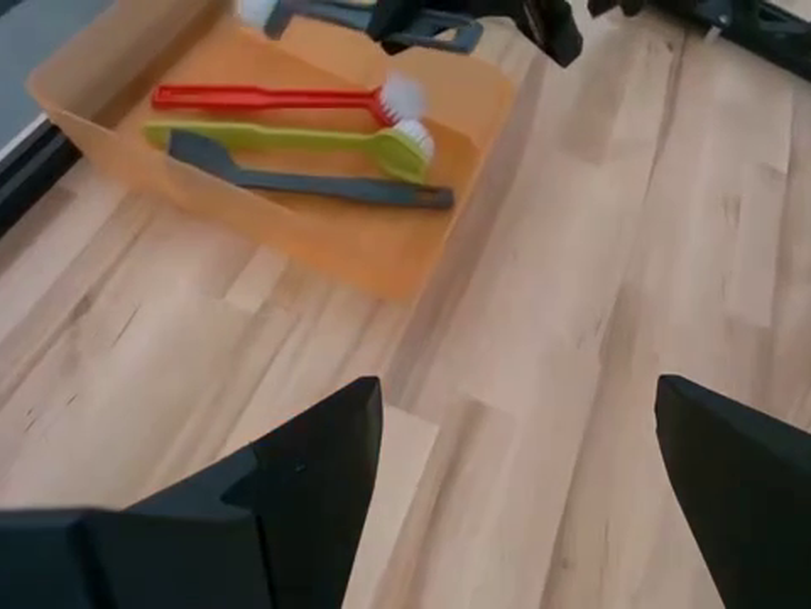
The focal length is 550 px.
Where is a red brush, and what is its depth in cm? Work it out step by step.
Pixel: (392, 102)
Endpoints: (183, 109), (421, 99)
Size in the image = √((421 − 183)² + (109 − 99)²) = 238 px
Real size ≈ 17.4 cm
Depth = focal length × real size / size in the image = 550 × 17.4 / 238 = 40.2 cm
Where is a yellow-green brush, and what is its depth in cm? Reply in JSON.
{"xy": [399, 146], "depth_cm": 39.4}
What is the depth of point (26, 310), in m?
0.32
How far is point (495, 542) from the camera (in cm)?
33.0
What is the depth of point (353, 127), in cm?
42.5
